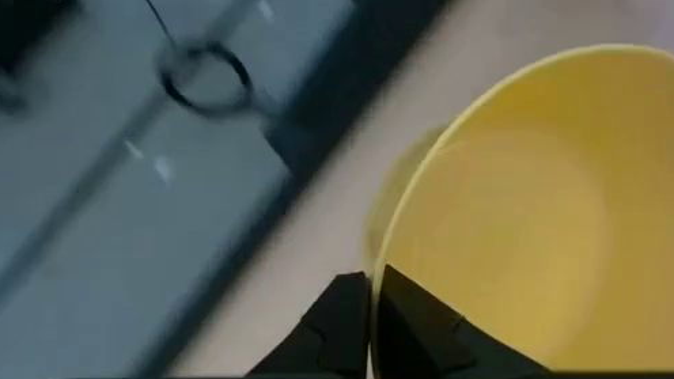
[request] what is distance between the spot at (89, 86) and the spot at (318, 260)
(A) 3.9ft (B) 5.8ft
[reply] (B)
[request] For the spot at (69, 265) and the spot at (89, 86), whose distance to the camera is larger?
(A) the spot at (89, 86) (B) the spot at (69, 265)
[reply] (A)
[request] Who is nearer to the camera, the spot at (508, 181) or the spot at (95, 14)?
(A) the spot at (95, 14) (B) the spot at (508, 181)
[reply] (B)
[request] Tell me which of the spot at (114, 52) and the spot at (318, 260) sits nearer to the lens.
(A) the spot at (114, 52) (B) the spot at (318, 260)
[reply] (B)
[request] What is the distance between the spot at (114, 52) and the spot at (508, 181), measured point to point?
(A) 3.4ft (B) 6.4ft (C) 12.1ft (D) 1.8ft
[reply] (B)
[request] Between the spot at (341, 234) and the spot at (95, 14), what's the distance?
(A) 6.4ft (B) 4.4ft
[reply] (A)
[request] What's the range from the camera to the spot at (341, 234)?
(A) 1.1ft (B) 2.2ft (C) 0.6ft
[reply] (A)
